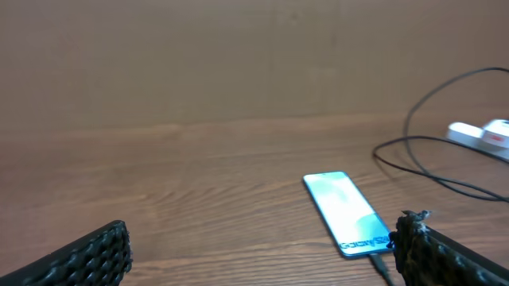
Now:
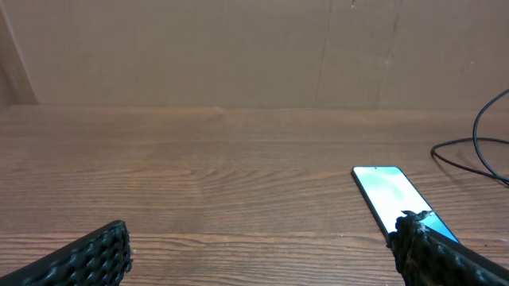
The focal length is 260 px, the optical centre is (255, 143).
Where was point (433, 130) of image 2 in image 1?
[375, 132]
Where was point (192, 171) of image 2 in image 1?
[149, 195]
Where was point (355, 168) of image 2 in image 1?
[306, 176]
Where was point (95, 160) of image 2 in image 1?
[42, 193]
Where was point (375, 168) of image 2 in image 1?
[324, 175]
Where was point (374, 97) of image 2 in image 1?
[322, 104]
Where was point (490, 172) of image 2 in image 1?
[420, 169]
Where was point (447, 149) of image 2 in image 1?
[386, 150]
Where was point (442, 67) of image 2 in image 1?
[378, 74]
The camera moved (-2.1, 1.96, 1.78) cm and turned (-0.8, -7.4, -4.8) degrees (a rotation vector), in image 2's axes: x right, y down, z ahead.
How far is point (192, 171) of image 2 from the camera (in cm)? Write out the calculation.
Match in image 1: (149, 195)
Lens distortion: small
With the camera's turn undone = (149, 195) rotated by (0.8, 7.4, 4.8) degrees = (183, 182)
Parallax in y = 182 - 171 = 11 px
Pixels from centre = 182 - 143 = 39 px
Depth = (focal length × move down - pixels from centre × move ahead) / parallax = (260 × 1.96 - 39 × 1.78) / 11 = (509.6 - 69.42) / 11 = 440.18 / 11 = 40.0 cm
